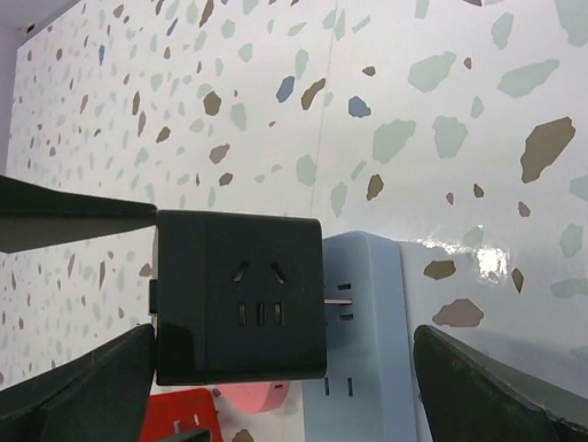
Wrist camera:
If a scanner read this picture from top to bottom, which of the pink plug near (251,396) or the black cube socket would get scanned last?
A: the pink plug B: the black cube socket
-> A
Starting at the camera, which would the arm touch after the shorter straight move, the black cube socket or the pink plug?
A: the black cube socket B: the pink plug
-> A
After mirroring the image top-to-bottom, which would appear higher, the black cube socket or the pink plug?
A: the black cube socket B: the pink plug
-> B
